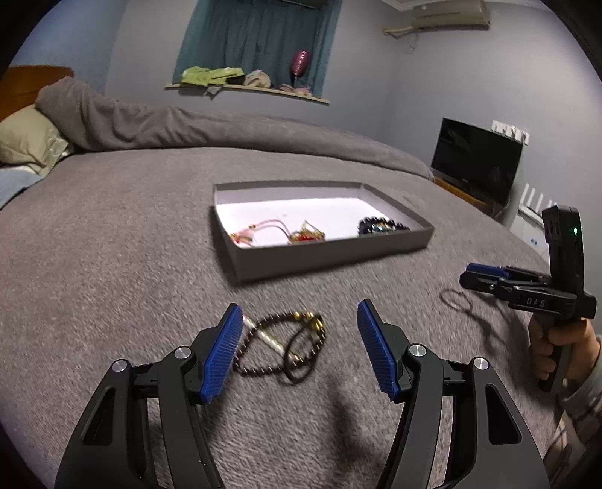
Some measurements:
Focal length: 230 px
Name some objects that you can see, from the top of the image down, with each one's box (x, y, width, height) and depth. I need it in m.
1. pink balloon: [290, 50, 20, 27], 2.058 m
2. black television: [432, 118, 91, 87], 1.134 m
3. gray shallow box: [213, 181, 221, 101], 0.396 m
4. black beaded bracelet: [358, 217, 51, 18], 0.326 m
5. black beaded bracelet: [233, 311, 93, 73], 0.182 m
6. black hair tie: [283, 324, 34, 60], 0.143 m

